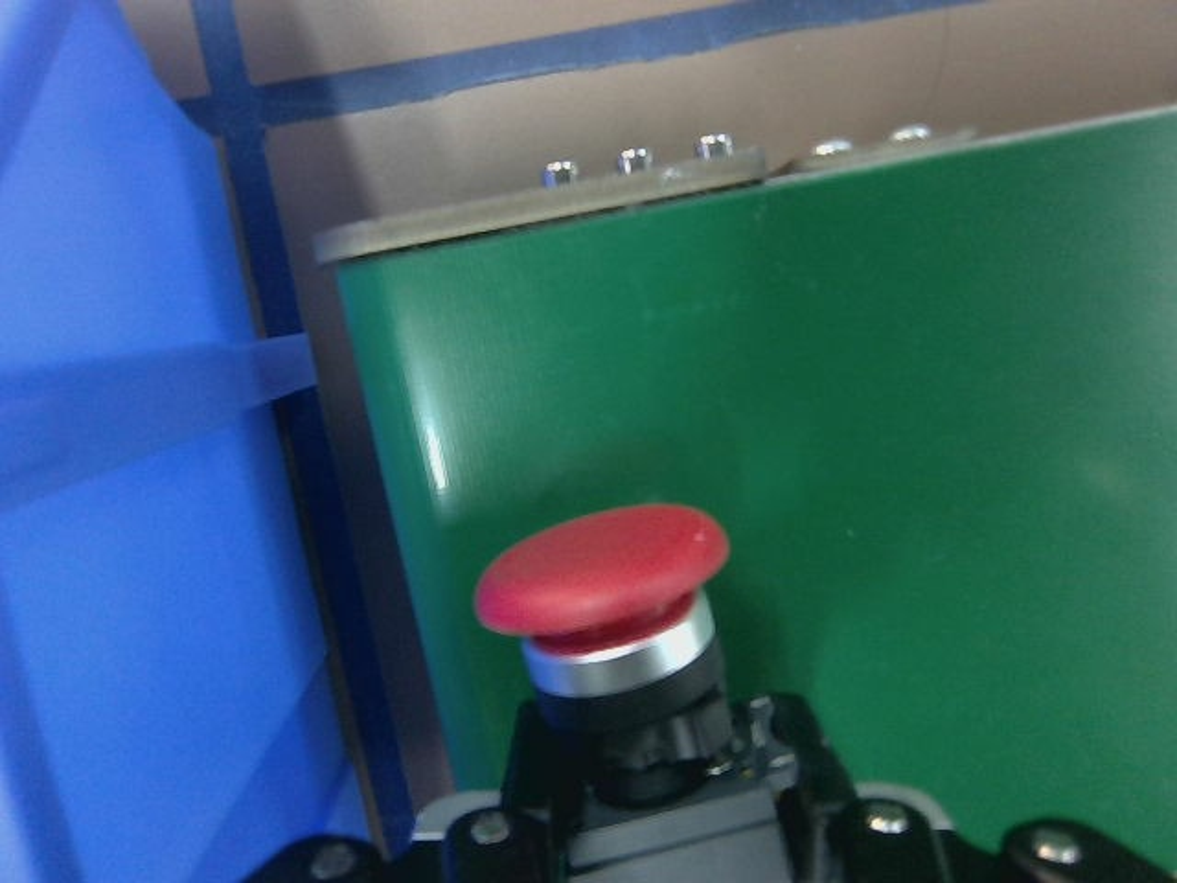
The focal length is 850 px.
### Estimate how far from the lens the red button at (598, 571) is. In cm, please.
I'd say 13.0 cm.

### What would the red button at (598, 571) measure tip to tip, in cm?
4.2 cm.

